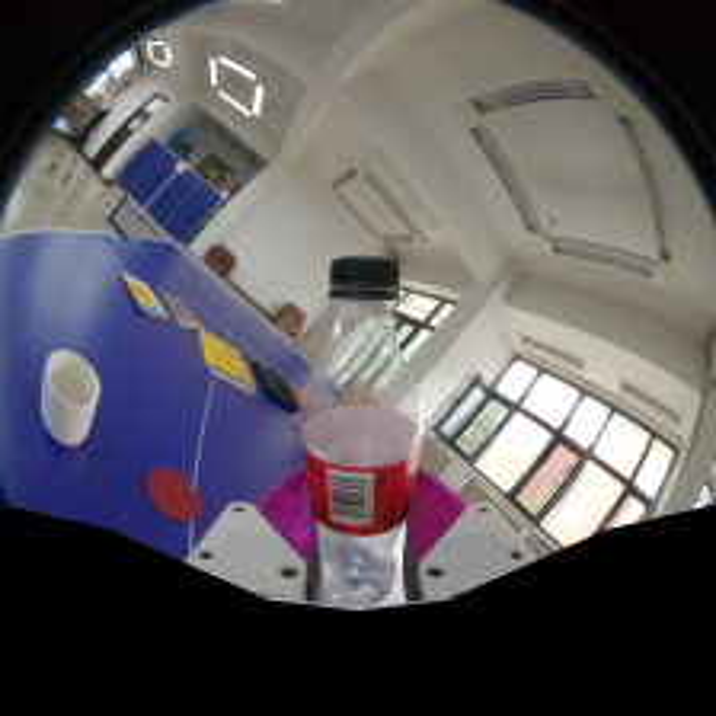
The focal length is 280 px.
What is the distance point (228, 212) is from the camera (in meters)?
4.977

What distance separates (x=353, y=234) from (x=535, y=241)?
16.400ft

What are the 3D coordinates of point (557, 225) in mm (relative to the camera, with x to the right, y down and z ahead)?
(2279, -1507, 2292)

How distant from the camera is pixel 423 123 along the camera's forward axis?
2378 mm

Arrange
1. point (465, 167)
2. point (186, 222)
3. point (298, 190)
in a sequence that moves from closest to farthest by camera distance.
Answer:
1. point (465, 167)
2. point (186, 222)
3. point (298, 190)

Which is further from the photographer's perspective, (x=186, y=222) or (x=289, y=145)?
(x=186, y=222)

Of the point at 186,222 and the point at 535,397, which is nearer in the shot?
the point at 535,397

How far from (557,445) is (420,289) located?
13.381 feet

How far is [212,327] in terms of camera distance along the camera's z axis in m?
1.058

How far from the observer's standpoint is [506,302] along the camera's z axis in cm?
355.4

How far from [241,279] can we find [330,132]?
3.799 meters

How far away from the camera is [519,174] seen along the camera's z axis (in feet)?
6.983

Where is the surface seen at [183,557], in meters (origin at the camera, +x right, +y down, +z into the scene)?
(-0.211, 0.242, 0.212)

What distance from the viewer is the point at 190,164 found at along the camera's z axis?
5425 mm

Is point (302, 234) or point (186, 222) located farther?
point (302, 234)

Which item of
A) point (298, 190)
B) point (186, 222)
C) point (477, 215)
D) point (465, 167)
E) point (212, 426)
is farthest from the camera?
point (298, 190)

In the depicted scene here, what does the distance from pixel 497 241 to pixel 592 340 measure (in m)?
1.917

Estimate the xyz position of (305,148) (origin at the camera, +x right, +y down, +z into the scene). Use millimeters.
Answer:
(-1094, -4287, 4473)

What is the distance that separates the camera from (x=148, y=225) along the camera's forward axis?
100.8cm

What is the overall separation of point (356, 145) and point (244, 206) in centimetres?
285.3

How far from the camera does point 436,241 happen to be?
4750 mm

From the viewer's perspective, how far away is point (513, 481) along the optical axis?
127.60 inches

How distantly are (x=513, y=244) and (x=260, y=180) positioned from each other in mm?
5189
